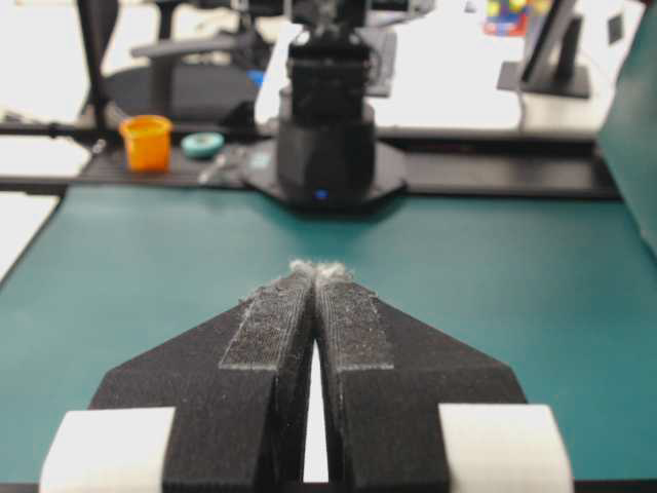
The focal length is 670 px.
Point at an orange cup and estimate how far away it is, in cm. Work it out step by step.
Location: (147, 134)
Opposite edges: (145, 115), (145, 171)
Span in pixels = 171 - 115 = 56 px
Physical span: about 8.0 cm
Distance = focal length * physical span / span in pixels = 670 * 8.0 / 56 = 95.7 cm
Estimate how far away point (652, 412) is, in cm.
52.8
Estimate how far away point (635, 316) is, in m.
0.639
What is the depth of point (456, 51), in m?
1.452
